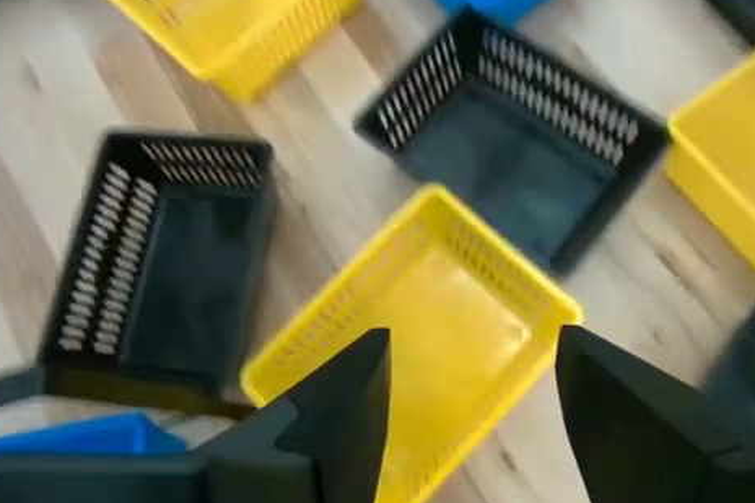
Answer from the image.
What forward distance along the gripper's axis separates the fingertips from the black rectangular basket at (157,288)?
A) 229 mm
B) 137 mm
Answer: A) 229 mm
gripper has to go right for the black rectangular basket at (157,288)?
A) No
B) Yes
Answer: A) No
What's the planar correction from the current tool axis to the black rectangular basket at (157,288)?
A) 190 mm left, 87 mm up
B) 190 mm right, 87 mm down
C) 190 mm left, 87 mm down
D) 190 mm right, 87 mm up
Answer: C) 190 mm left, 87 mm down
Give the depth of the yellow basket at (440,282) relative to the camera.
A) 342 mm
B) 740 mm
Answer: A) 342 mm
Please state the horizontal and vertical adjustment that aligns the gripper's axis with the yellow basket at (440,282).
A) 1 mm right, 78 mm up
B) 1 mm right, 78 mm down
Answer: B) 1 mm right, 78 mm down
